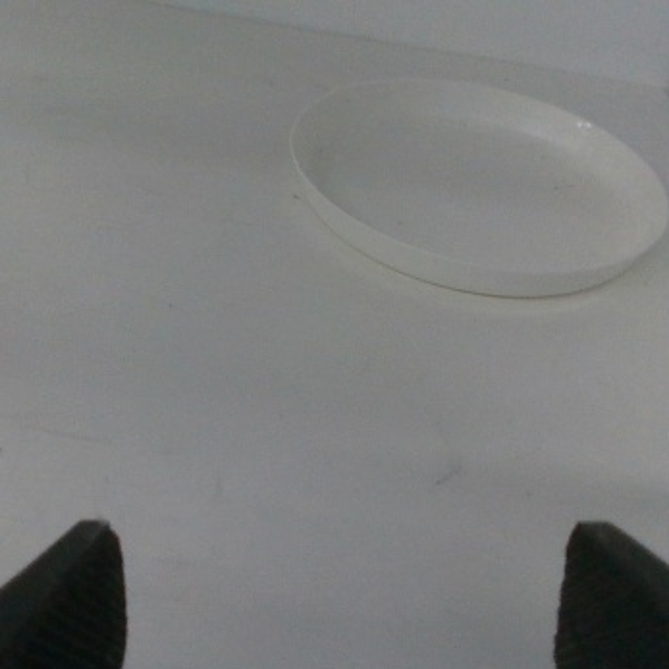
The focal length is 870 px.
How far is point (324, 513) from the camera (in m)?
0.269
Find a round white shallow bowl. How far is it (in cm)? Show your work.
Location: (467, 182)
Edge pixels: (292, 151), (666, 226)
Size in the image = √((666 - 292)² + (226 - 151)²) = 381 px
Physical size ≈ 18.0 cm
Distance = focal length · physical size / size in the image = 870 · 18.0 / 381 = 41.1 cm
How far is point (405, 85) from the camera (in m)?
0.493
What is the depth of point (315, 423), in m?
0.300
